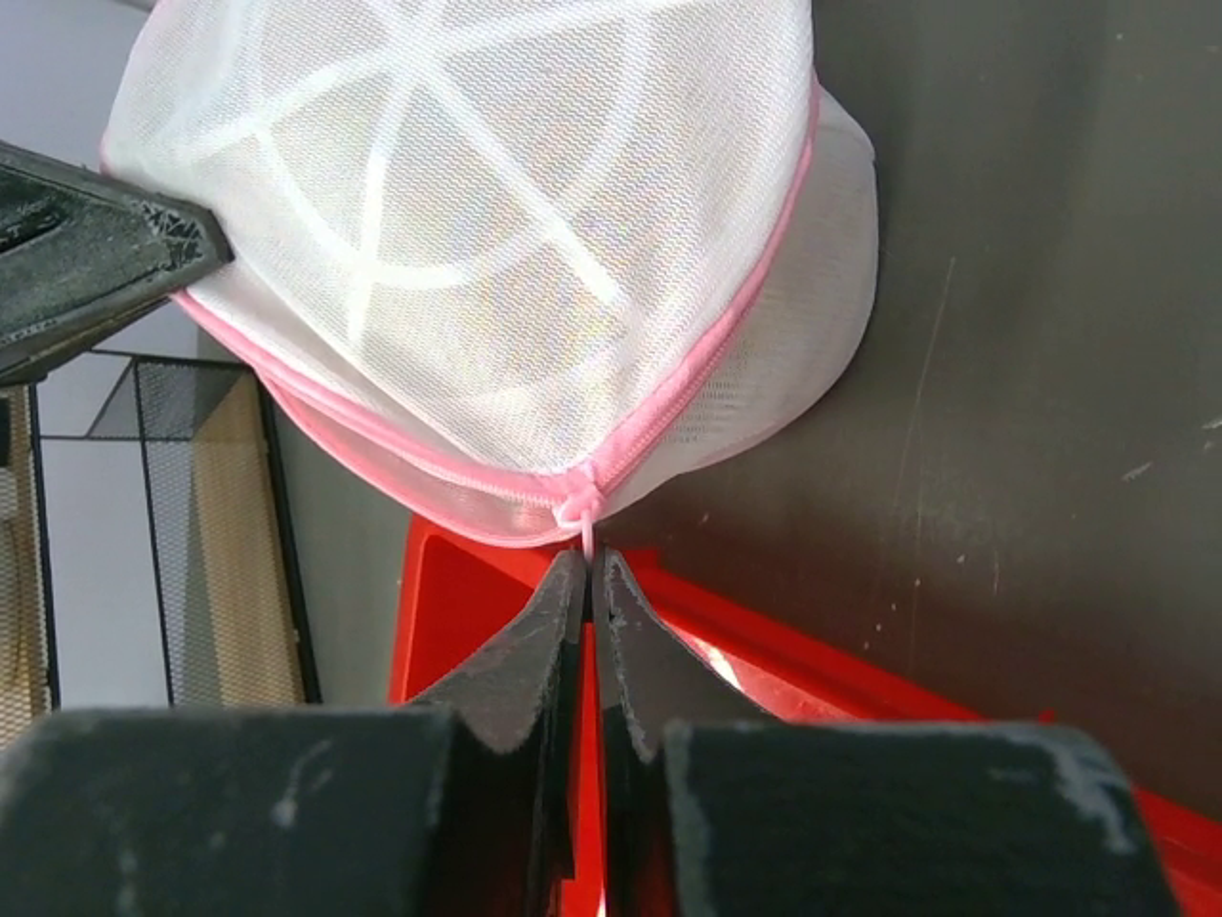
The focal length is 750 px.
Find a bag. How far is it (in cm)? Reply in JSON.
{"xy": [497, 230], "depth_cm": 15.3}
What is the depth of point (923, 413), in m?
0.236
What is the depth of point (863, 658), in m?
0.251
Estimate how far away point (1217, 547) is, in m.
0.185
